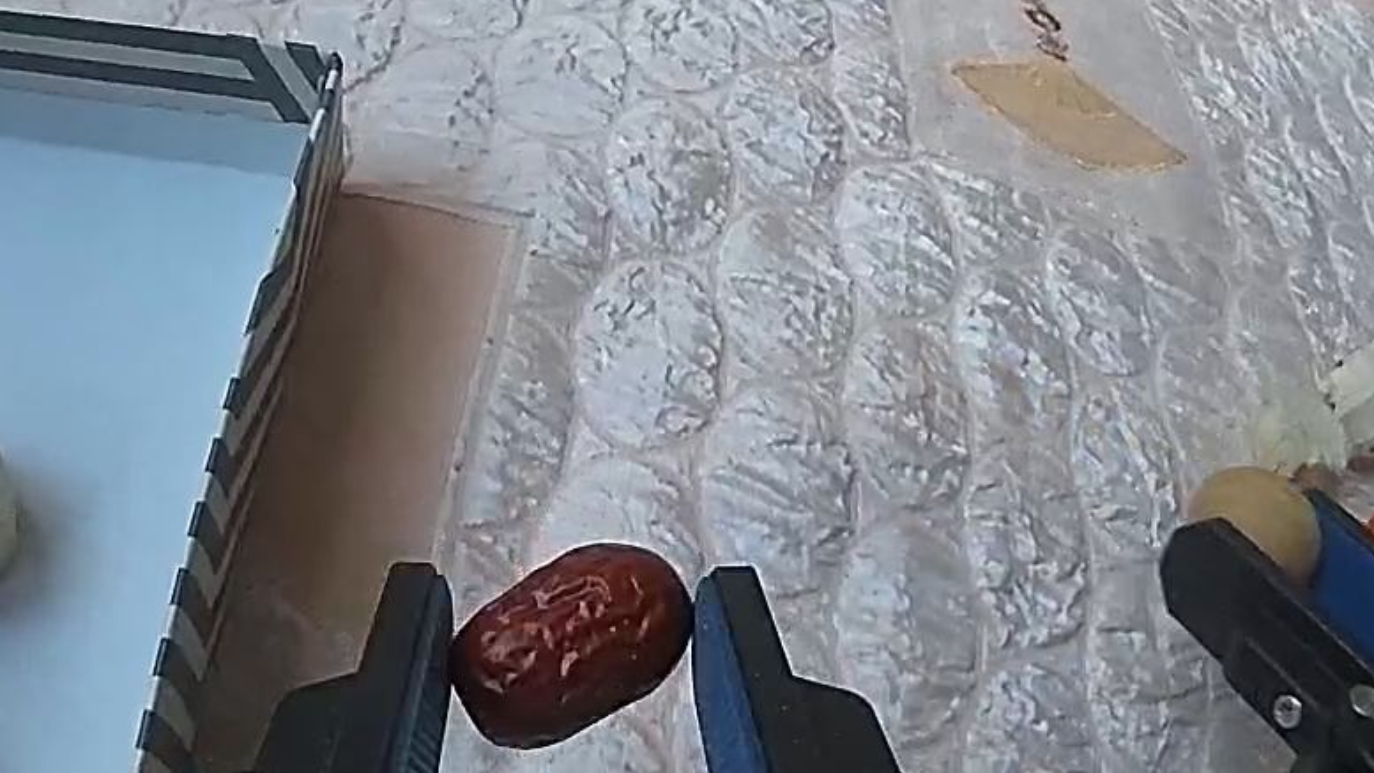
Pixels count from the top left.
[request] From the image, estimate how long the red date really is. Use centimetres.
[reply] about 2.7 cm
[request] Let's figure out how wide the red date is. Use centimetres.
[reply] about 1.8 cm
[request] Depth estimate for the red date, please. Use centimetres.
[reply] about 11.2 cm
